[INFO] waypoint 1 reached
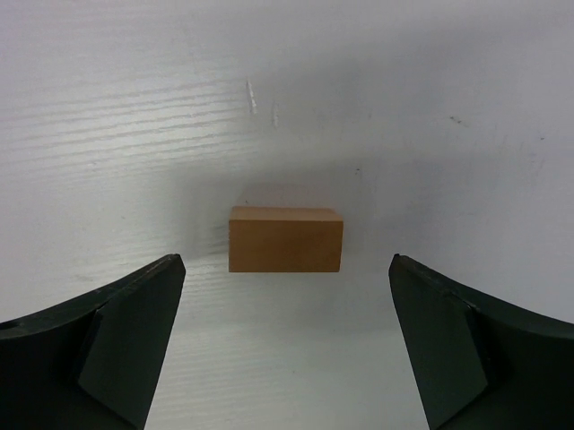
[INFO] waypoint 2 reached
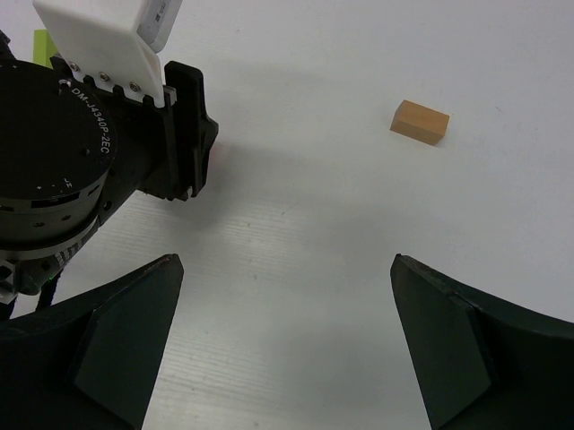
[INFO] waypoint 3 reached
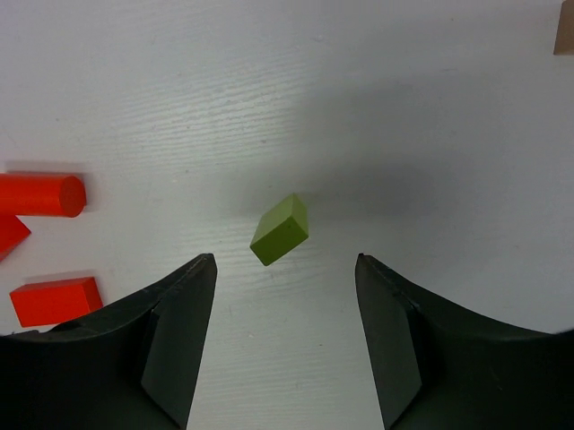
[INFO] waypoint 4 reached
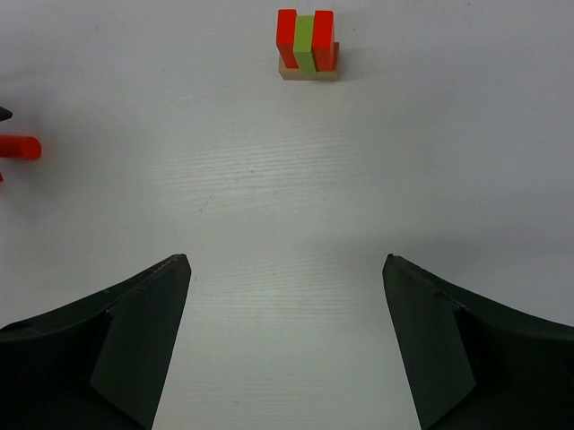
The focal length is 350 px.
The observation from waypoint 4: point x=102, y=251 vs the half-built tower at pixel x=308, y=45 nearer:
The half-built tower at pixel x=308, y=45.
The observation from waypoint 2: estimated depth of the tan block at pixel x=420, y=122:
0.35 m.
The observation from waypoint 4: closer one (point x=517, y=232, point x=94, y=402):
Point x=94, y=402.
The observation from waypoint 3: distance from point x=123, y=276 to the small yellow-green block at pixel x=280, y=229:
0.12 m.
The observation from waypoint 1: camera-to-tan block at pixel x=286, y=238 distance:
0.15 m.
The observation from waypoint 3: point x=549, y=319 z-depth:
0.22 m.
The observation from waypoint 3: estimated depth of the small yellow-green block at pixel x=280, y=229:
0.16 m.
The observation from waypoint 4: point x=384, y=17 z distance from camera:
0.30 m.
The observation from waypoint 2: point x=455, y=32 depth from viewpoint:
0.40 m.
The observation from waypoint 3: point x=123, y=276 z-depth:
0.22 m.
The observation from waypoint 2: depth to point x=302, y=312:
0.33 m.
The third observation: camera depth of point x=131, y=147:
0.20 m.
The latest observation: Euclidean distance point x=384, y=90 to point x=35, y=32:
0.36 m.
